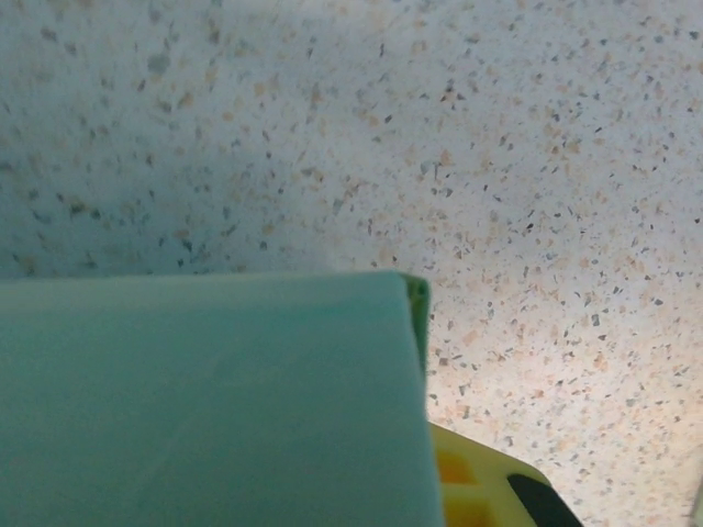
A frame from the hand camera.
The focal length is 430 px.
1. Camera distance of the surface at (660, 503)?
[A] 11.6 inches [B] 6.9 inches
B
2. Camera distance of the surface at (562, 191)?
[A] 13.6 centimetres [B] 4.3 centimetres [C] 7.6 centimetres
A
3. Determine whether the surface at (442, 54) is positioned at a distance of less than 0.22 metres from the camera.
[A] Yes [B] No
A
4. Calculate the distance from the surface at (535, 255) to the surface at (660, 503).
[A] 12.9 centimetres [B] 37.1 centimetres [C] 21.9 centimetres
A
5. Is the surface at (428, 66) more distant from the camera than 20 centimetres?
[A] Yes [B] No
B
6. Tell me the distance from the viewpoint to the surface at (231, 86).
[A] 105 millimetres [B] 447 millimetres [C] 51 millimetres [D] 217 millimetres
A
